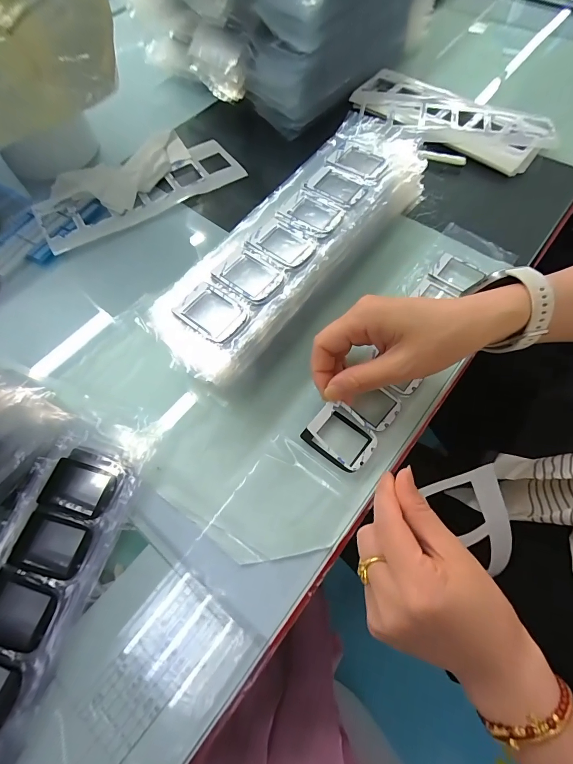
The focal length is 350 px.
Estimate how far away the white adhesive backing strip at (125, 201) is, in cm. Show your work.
Edge pixels: (39, 226), (223, 148)
Physical size ≈ 23.4 cm
Apparent size = √((223 − 39)² + (226 − 148)²) = 200 px
Depth = focal length × physical size ÷ apparent size = 350 × 23.4 ÷ 200 = 40.9 cm
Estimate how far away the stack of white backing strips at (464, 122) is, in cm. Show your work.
Edge pixels: (357, 88), (552, 147)
Physical size ≈ 25.4 cm
Apparent size = √((552 − 357)² + (147 − 88)²) = 204 px
Depth = focal length × physical size ÷ apparent size = 350 × 25.4 ÷ 204 = 43.6 cm
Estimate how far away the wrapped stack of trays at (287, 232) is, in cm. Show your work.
Edge pixels: (176, 360), (403, 133)
Physical size ≈ 29.3 cm
Apparent size = √((403 − 176)² + (360 − 133)²) = 321 px
Depth = focal length × physical size ÷ apparent size = 350 × 29.3 ÷ 321 = 31.9 cm
